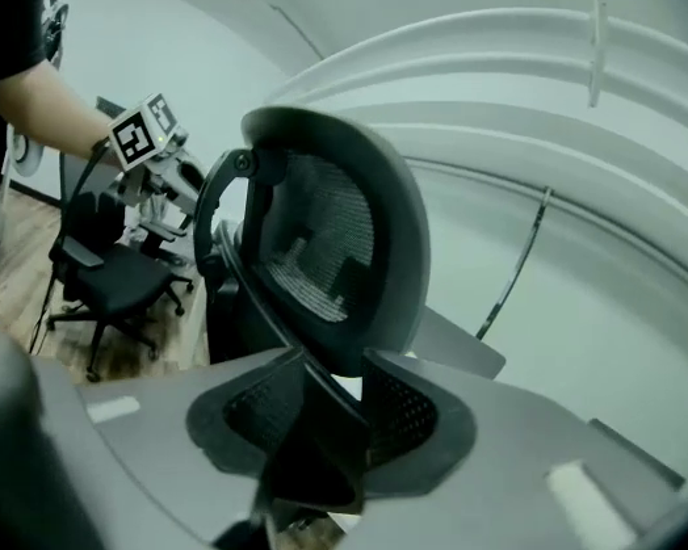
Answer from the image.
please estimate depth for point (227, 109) 1.494 meters.
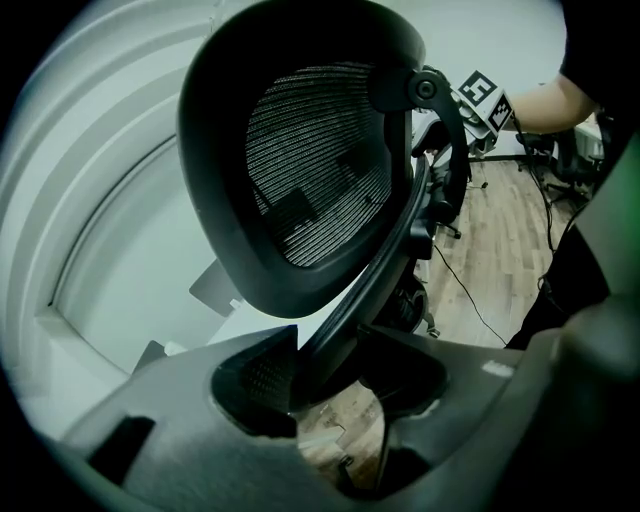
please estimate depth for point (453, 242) 1.071 meters.
